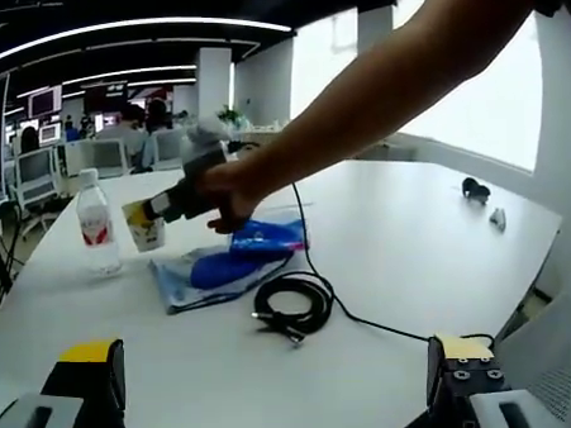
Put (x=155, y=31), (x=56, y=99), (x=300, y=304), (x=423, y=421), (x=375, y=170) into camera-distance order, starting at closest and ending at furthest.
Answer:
(x=423, y=421) → (x=300, y=304) → (x=375, y=170) → (x=56, y=99) → (x=155, y=31)

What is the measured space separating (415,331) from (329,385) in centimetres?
15.1

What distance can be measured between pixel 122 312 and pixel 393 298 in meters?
0.396

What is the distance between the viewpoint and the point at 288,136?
29.2 centimetres

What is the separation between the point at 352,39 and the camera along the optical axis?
10.172 feet

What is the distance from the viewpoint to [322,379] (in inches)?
9.44

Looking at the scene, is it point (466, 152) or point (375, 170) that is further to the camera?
point (466, 152)

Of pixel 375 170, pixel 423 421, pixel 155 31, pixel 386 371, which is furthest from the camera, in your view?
pixel 155 31

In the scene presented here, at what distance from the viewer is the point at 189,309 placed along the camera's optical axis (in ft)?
1.066

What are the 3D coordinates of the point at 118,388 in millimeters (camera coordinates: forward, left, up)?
(69, 61, -64)

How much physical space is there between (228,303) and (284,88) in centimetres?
515.1

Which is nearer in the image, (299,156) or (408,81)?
(408,81)

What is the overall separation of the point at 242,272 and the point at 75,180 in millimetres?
4772

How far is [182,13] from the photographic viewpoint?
3299mm

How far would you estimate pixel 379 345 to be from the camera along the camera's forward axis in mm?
285

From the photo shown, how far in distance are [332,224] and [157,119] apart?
6.985ft

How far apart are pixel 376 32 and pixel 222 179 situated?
135.07 inches

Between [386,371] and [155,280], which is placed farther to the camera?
[155,280]

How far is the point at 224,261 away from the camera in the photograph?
424 mm

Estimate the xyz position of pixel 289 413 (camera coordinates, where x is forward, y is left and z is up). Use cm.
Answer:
(20.0, -0.7, -18.5)

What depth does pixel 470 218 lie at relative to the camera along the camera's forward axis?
74.4cm

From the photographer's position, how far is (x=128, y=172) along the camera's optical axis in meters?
2.128

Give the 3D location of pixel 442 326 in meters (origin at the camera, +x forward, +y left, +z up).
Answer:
(0.310, -0.227, -0.154)
